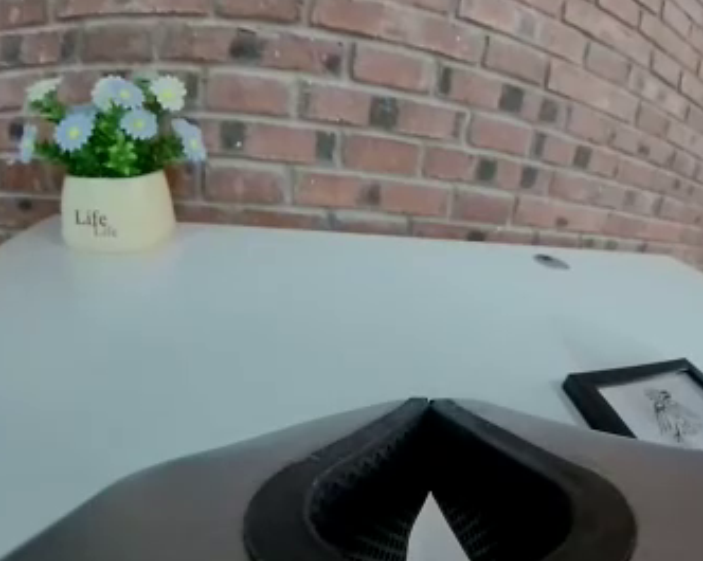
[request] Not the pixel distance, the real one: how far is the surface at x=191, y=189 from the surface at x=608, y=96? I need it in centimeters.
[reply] Approximately 69.5 cm.
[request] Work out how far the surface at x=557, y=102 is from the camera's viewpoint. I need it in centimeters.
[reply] Maybe 39.9 cm.
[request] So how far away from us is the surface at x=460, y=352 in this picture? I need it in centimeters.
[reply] It's 24.8 cm away.
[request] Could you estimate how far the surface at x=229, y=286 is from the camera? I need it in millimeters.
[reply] Estimated at 299 mm.
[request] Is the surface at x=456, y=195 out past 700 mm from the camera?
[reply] No.
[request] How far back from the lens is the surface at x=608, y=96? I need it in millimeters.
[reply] The surface at x=608, y=96 sits about 393 mm away.
